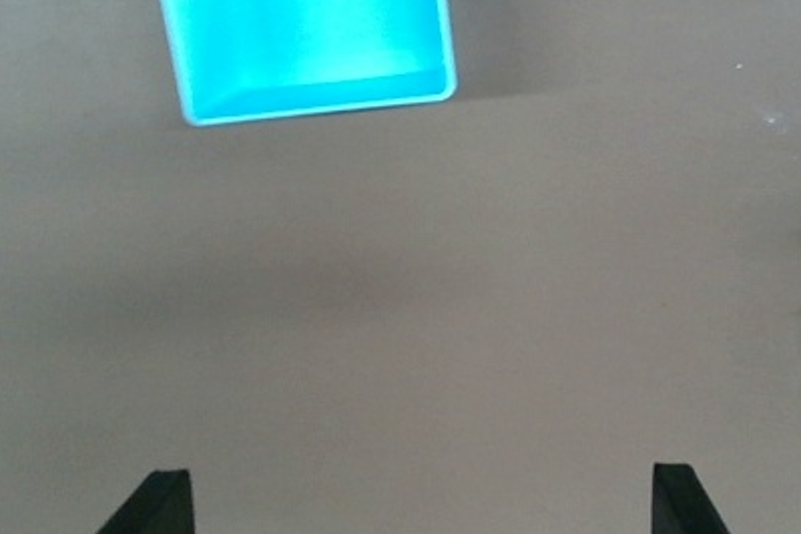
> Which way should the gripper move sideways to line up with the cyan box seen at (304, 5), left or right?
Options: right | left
left
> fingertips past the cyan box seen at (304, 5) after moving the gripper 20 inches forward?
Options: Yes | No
Yes
